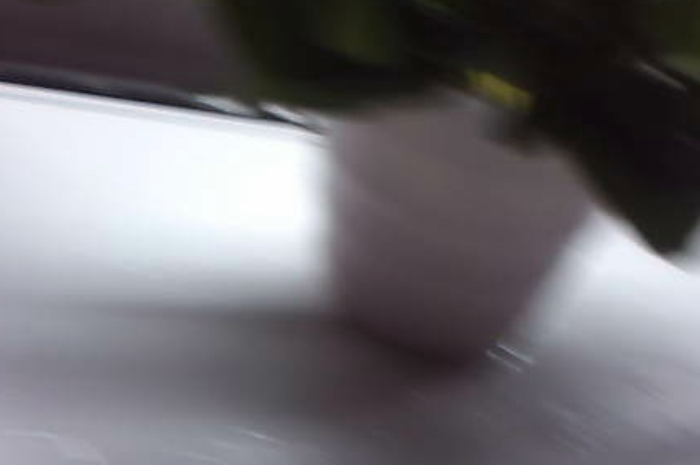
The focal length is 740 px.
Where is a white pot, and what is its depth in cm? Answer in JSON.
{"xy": [453, 221], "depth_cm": 29.9}
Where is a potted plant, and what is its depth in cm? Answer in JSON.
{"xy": [625, 18], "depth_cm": 18.0}
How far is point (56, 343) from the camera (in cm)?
30.5
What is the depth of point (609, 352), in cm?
38.0
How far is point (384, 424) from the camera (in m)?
0.306
